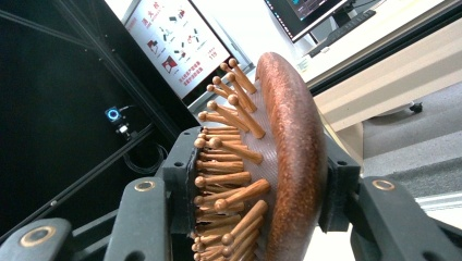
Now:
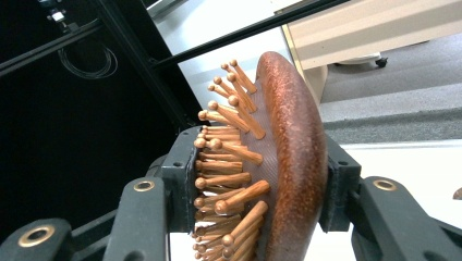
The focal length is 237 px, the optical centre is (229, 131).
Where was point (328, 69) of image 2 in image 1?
[362, 123]
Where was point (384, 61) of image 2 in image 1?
[418, 106]
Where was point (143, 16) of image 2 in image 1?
[185, 114]
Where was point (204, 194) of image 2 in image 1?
moved
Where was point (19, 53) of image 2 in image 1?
[96, 163]
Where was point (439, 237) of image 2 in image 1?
on the gripper
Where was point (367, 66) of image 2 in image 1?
[403, 114]
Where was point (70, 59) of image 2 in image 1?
[132, 160]
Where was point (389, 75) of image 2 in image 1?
[429, 119]
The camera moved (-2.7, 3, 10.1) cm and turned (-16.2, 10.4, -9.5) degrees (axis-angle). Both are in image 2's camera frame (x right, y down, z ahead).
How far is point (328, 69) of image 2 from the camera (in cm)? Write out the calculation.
In image 1: (362, 123)
Lens distortion: small
Corrected for the turn = (362, 123) rotated by (16.2, -10.4, 9.5) degrees = (319, 75)
Shift in x = 319 - 328 = -9 px, too small to triangulate
Estimated depth ≈ 184.5 cm
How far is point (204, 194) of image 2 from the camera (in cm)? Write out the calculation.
In image 1: it moved, so can't triangulate
Estimated depth ≈ 8.5 cm
